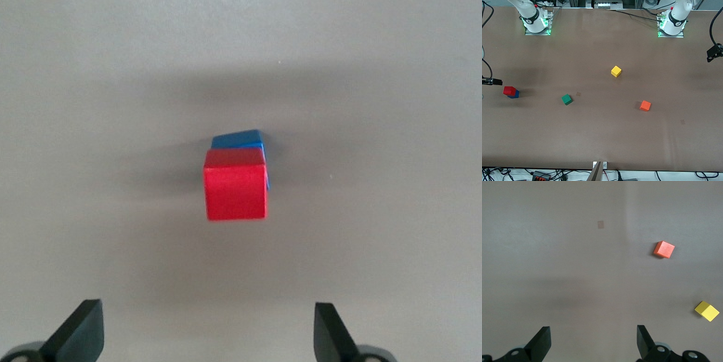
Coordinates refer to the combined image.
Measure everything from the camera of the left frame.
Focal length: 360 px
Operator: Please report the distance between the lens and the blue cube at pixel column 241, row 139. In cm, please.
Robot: 34.6
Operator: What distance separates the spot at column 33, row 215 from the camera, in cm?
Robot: 40.0
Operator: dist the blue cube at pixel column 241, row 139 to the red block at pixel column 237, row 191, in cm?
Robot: 8.5
